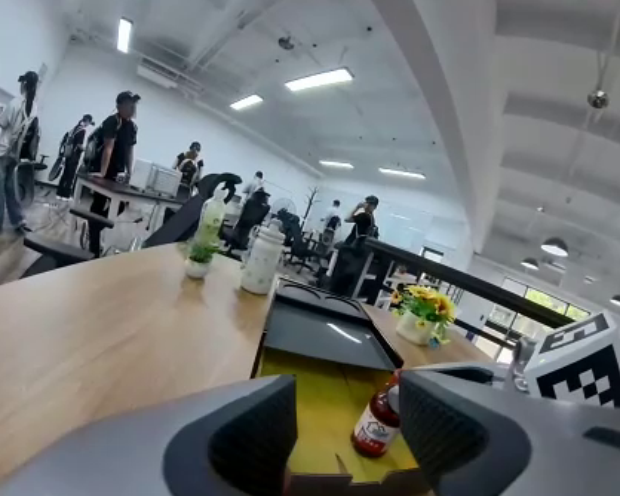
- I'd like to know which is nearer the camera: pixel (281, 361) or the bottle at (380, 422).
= bottle at (380, 422)
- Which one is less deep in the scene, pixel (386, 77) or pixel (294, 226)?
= pixel (386, 77)
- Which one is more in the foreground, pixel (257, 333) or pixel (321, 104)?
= pixel (257, 333)
